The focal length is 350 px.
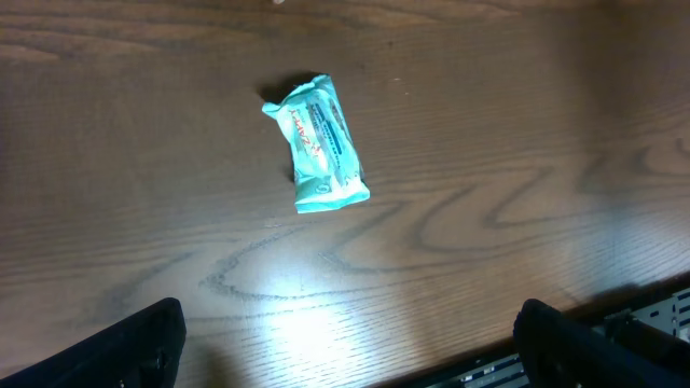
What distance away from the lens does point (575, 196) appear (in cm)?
43.9

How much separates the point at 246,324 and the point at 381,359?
6.13 inches

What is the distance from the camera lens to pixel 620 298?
0.480 meters

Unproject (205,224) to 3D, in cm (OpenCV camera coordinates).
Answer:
(-13.4, 2.8, 32.8)

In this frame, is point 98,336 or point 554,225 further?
point 554,225

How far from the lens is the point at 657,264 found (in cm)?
49.1

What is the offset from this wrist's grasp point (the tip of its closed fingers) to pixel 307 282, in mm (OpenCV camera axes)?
(-40, 57, 265)

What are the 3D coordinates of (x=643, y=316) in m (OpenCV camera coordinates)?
(0.392, 0.161, 0.460)

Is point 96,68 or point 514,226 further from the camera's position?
point 514,226

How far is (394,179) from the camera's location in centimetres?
37.2

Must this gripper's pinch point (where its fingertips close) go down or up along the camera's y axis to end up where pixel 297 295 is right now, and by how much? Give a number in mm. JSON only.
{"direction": "down", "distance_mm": 70}

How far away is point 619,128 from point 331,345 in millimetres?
448

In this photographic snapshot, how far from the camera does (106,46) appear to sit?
29.1cm

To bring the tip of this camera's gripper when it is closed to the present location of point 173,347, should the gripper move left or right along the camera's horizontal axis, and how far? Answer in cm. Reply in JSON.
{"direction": "left", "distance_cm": 4.7}

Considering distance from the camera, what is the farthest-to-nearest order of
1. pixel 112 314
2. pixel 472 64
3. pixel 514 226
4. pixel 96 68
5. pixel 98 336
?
pixel 514 226, pixel 472 64, pixel 112 314, pixel 96 68, pixel 98 336

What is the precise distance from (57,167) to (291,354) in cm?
27.5

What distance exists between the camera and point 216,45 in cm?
31.3

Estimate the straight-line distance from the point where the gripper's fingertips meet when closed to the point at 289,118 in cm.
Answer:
23.3

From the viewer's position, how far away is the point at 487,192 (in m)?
0.404

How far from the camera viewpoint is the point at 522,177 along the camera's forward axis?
16.32 inches

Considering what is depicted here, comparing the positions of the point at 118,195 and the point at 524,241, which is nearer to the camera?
the point at 118,195

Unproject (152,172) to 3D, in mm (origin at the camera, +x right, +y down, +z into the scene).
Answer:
(-175, -20, 311)

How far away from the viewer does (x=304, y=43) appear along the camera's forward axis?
333 mm

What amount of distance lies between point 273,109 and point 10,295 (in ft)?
0.894

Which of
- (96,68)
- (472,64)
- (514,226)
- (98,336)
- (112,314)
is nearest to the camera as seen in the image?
(98,336)

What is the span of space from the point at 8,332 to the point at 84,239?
98 millimetres

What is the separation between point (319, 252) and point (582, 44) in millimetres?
397
